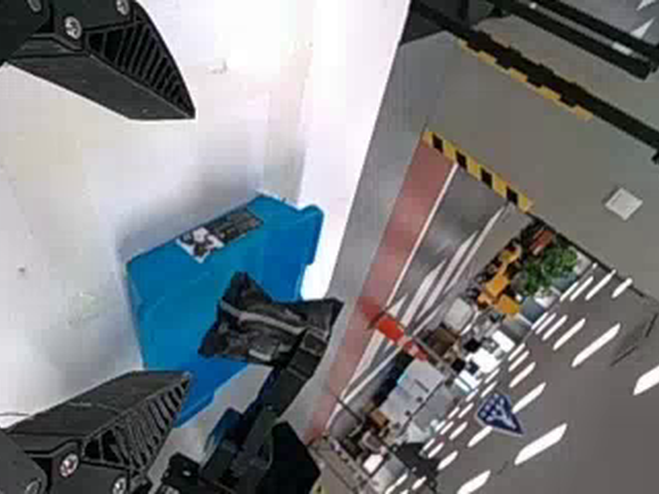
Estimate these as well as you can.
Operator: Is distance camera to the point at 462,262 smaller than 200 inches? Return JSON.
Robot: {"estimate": false}
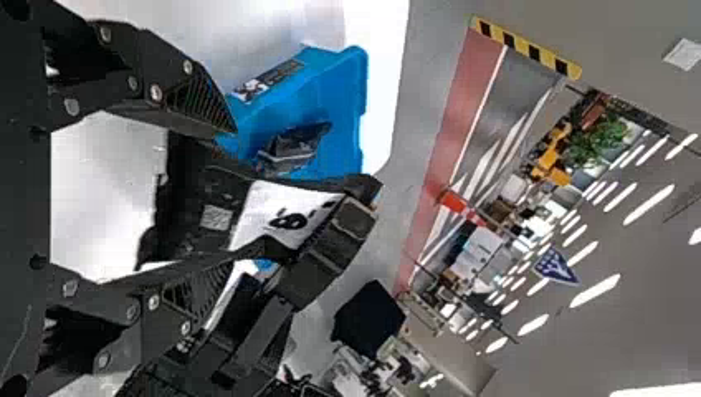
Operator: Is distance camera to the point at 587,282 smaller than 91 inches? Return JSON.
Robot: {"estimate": false}
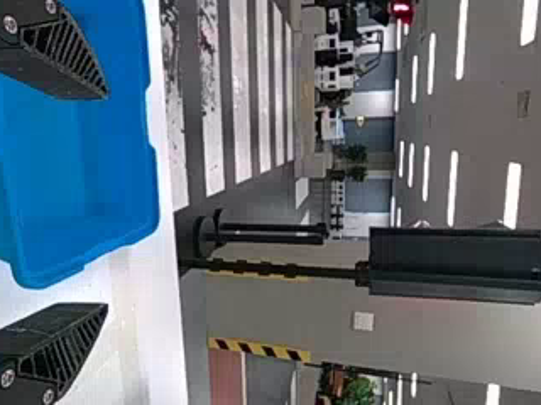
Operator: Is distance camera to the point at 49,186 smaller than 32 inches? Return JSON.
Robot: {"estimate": true}
